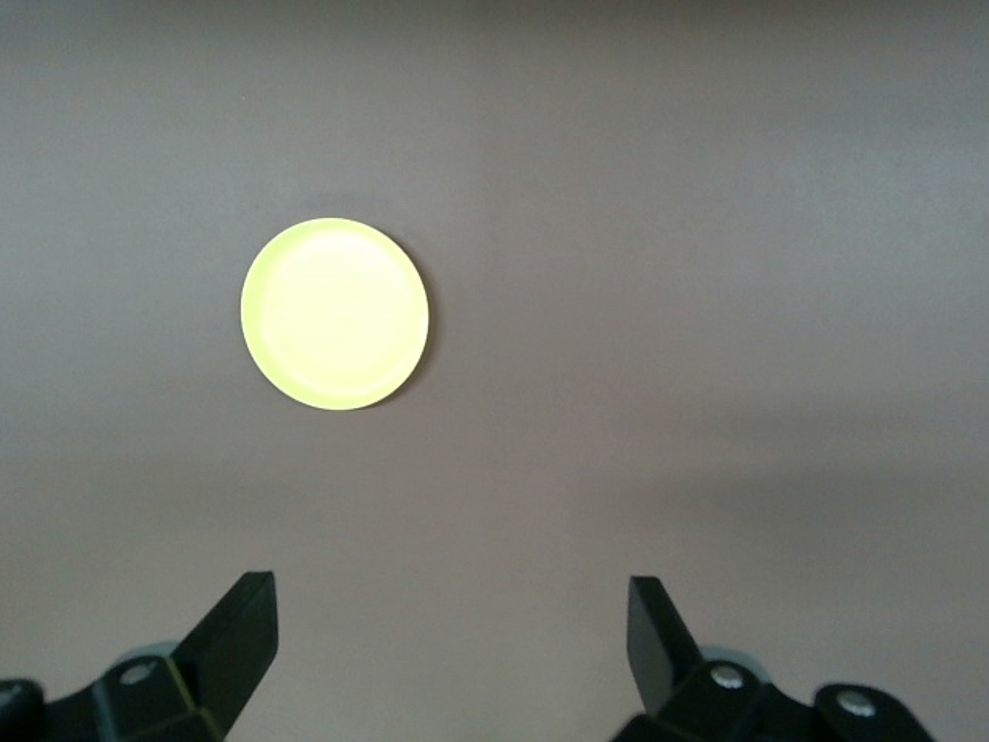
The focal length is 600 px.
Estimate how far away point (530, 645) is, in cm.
62.5
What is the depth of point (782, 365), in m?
0.57
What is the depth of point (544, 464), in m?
0.60
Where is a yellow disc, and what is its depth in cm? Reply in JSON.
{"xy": [334, 308], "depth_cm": 58.8}
